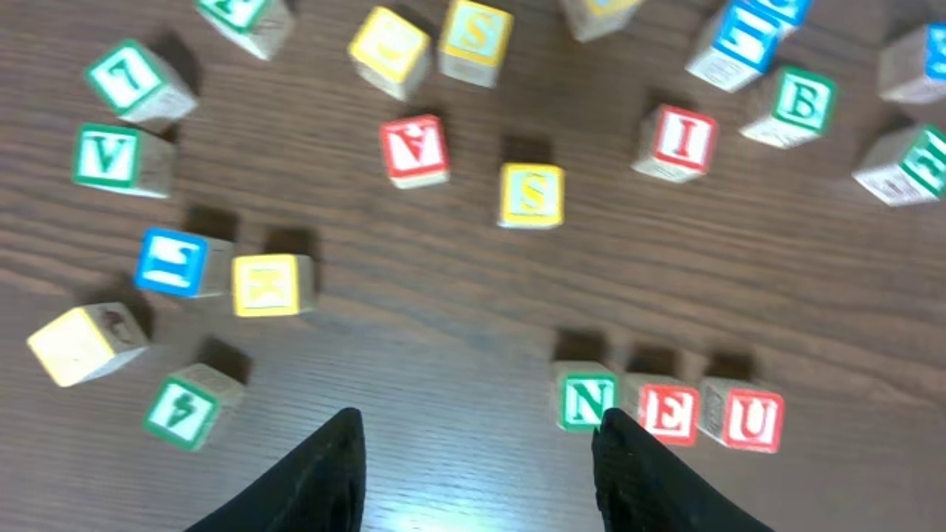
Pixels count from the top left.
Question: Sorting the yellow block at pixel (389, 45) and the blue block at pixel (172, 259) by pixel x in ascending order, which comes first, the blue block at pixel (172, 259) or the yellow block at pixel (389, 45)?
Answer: The blue block.

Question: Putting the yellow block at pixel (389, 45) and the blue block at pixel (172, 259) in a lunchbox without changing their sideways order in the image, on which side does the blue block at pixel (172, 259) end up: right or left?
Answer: Left.

